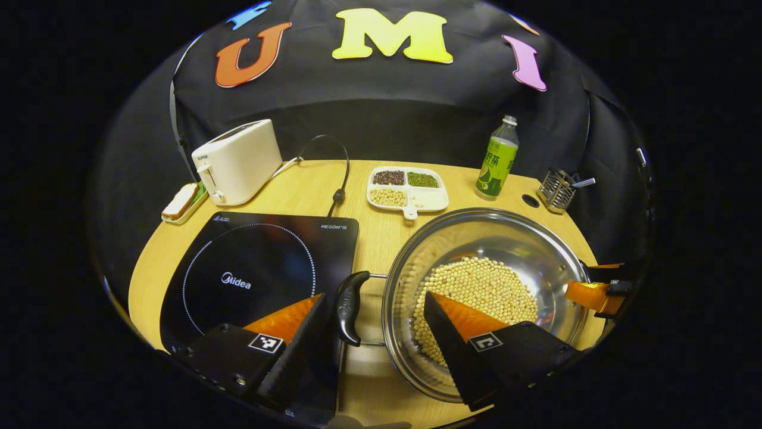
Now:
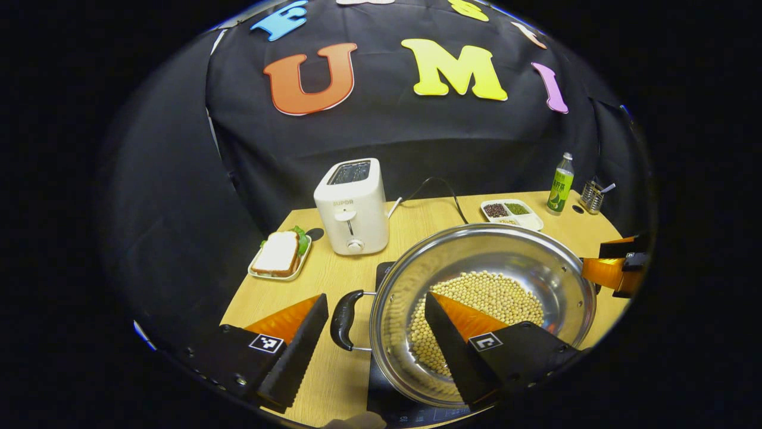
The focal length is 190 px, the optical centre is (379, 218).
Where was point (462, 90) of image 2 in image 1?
[389, 52]
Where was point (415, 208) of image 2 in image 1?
[307, 168]
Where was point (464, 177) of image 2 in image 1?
[379, 143]
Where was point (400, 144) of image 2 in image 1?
[309, 106]
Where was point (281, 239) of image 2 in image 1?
[186, 190]
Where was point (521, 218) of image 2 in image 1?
[418, 191]
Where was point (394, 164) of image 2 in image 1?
[303, 126]
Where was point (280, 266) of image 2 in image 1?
[174, 211]
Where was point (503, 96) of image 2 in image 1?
[447, 59]
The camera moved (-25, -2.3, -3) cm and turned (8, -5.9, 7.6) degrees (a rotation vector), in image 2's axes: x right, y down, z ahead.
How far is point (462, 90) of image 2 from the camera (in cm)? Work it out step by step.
Same point in image 1: (389, 52)
Lens distortion: too large to triangulate
Depth ≈ 40.8 cm
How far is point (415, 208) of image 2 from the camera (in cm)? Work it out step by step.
Same point in image 1: (307, 168)
Lens distortion: too large to triangulate
Depth ≈ 51.4 cm
